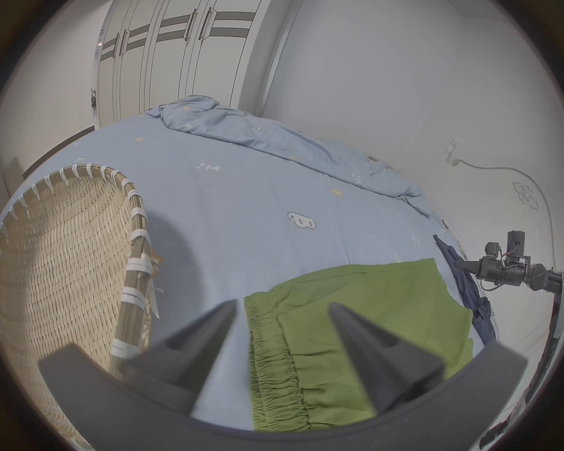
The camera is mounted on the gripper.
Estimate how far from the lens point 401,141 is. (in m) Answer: Point 401,141 sits about 1.209 metres away.
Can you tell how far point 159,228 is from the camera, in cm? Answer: 16.1 centimetres, roughly.
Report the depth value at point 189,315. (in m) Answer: About 0.114 metres.
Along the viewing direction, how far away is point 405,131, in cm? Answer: Estimated at 113.1 centimetres.
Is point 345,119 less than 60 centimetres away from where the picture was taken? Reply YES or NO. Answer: NO
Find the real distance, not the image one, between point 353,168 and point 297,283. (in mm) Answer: Around 507 millimetres.
